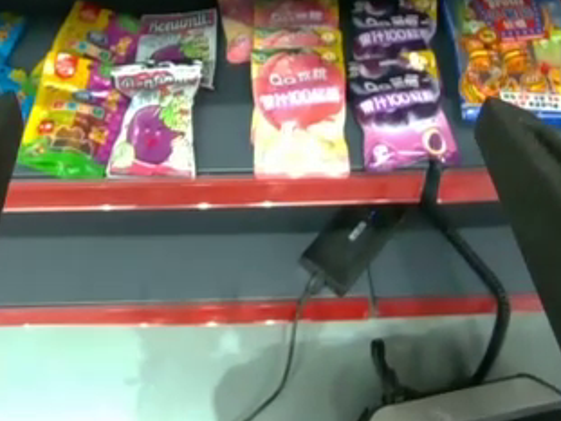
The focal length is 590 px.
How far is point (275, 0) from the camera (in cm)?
80.3
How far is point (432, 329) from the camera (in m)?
1.08
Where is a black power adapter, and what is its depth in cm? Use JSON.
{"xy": [343, 250], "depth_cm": 102.0}
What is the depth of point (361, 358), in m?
1.06
